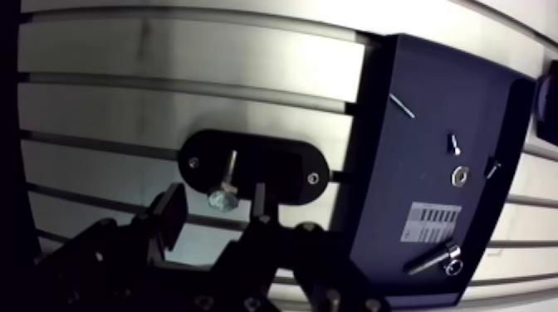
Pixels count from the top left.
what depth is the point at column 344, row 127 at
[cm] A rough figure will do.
21
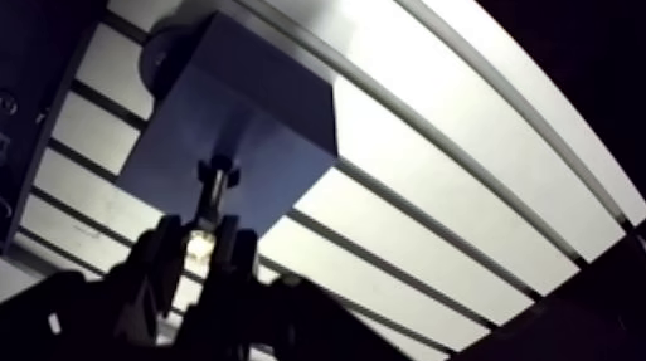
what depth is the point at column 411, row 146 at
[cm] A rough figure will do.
28
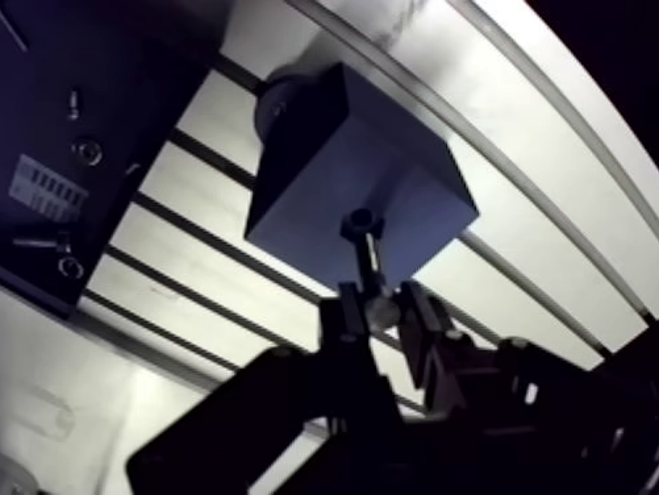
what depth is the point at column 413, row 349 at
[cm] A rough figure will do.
15
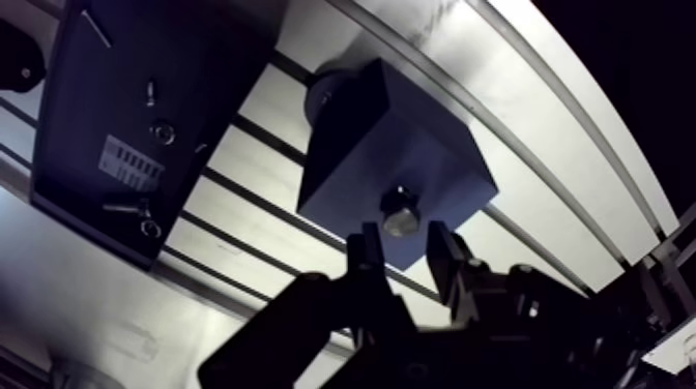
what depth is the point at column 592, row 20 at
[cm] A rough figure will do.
19
